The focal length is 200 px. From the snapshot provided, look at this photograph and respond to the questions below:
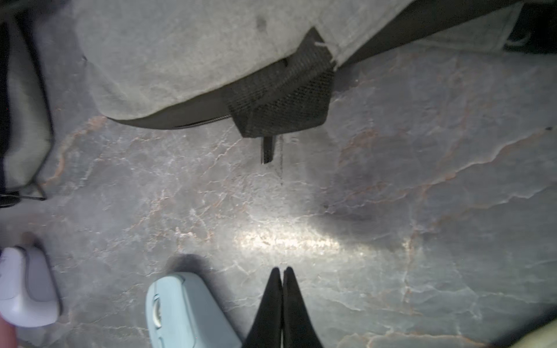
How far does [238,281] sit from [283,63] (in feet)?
0.489

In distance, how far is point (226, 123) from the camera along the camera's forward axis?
137 millimetres

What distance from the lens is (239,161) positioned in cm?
13.8

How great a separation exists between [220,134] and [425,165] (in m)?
0.125

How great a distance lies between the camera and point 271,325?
2.55 inches

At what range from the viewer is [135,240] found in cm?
19.2

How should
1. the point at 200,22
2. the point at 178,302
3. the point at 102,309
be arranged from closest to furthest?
1. the point at 200,22
2. the point at 178,302
3. the point at 102,309

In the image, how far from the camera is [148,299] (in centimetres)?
16.2

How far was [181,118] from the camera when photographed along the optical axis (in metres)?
0.125

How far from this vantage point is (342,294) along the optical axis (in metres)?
0.128

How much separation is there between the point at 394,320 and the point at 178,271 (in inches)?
6.77

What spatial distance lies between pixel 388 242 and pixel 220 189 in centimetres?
11.6

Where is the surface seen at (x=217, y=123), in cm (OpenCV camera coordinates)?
(-4.2, -3.2, 13.9)

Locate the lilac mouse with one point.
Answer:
[24,289]

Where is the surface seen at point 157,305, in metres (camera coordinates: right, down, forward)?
(-0.095, 0.098, 0.154)

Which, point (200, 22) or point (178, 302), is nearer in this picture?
point (200, 22)

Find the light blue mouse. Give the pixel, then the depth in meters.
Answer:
(187, 311), 0.143 meters

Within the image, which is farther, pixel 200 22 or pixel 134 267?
pixel 134 267

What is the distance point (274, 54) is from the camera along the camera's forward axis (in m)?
0.087
